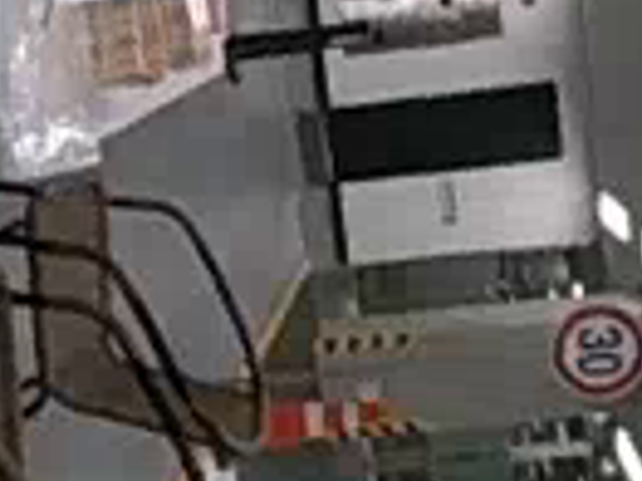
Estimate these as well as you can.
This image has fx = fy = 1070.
Depth estimate for the round red-rimmed sign seen at (600, 355), please. Report lengths in m. Round it.
=> 4.9
Please report the distance between the lens and the point at (267, 242). Report lengths in m. Round it.
=> 7.5
Please report the distance between the lens and the point at (95, 336). Report lengths in m. Round it.
=> 2.1
How much distance separates the camera from the point at (580, 316)? Report lengths in m. Round it.
=> 4.9
Say the depth of the point at (203, 130). Report lengths in m. Round it.
=> 6.2
How far off is the point at (80, 61) from whoever took this picture? Report lengths in m. Round it.
=> 1.3
Check which of the point at (203, 149) and the point at (311, 336) is farther from the camera.
=> point at (311, 336)
